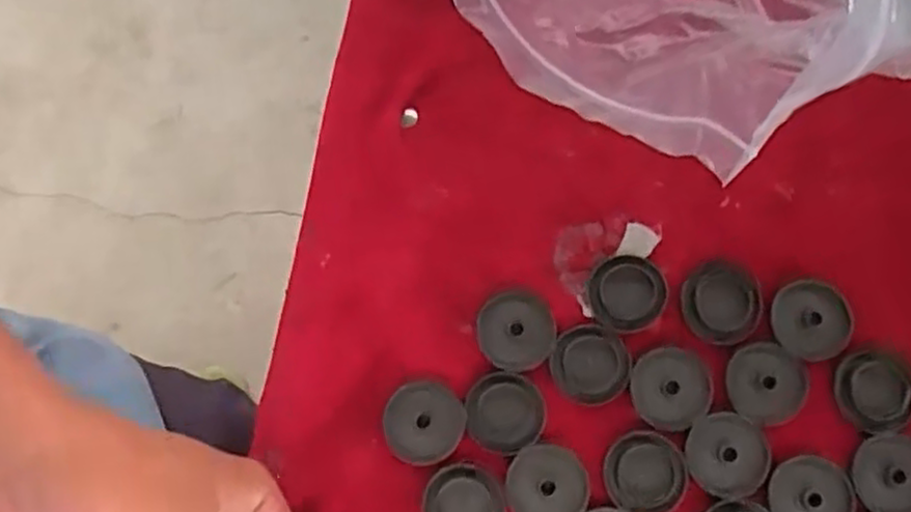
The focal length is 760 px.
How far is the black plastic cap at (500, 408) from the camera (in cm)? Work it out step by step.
Edge pixels: (505, 371), (505, 455)
True size ≈ 3.5 cm
Size in the image = 455 - 371 = 84 px
Depth = focal length × true size / size in the image = 760 × 3.5 / 84 = 31.7 cm
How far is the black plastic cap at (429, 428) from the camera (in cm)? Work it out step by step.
Edge pixels: (424, 379), (424, 466)
True size ≈ 3.6 cm
Size in the image = 466 - 379 = 87 px
Depth = focal length × true size / size in the image = 760 × 3.6 / 87 = 31.4 cm
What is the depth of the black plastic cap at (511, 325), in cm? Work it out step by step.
Edge pixels: (516, 288), (516, 372)
True size ≈ 3.6 cm
Size in the image = 372 - 288 = 84 px
Depth = focal length × true size / size in the image = 760 × 3.6 / 84 = 32.6 cm
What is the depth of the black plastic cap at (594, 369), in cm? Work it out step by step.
Edge pixels: (548, 364), (631, 364)
True size ≈ 3.4 cm
Size in the image = 631 - 548 = 83 px
Depth = focal length × true size / size in the image = 760 × 3.4 / 83 = 31.1 cm
